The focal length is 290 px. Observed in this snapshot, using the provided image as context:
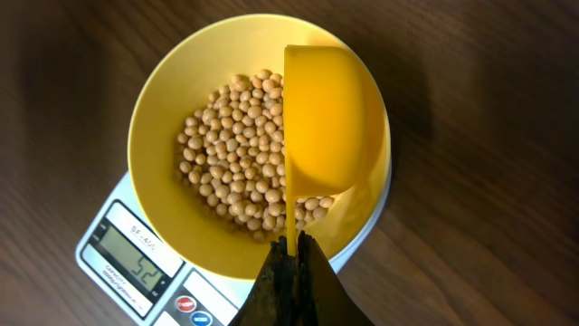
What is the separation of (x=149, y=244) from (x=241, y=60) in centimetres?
13.7

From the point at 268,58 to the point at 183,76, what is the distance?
0.047 metres

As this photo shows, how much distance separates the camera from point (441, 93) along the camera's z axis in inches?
7.98

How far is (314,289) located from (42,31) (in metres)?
0.317

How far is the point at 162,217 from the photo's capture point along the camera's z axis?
148 mm

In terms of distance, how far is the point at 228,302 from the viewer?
0.188 meters

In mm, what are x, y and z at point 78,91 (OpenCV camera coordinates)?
(-172, -58, 240)

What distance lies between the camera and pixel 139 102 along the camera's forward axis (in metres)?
0.142

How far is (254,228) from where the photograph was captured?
0.543 feet

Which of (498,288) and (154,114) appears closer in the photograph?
(154,114)

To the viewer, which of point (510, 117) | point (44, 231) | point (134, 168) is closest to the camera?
point (134, 168)

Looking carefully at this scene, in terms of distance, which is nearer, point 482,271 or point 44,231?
point 482,271

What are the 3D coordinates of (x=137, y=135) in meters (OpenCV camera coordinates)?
(-0.074, -0.013, 0.144)

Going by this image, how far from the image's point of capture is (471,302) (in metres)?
0.189

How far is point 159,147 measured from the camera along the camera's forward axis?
6.24 inches

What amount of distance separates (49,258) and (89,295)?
0.045 m

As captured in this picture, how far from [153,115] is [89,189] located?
12.9cm

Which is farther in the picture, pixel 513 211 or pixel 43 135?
pixel 43 135

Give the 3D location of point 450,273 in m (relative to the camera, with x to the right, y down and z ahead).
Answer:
(0.108, 0.073, 0.192)

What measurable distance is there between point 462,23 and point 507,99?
6.1cm

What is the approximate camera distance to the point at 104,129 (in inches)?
9.22

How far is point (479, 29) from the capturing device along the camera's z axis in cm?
20.3

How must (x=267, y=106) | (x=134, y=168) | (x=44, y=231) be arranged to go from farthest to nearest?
(x=44, y=231) → (x=267, y=106) → (x=134, y=168)
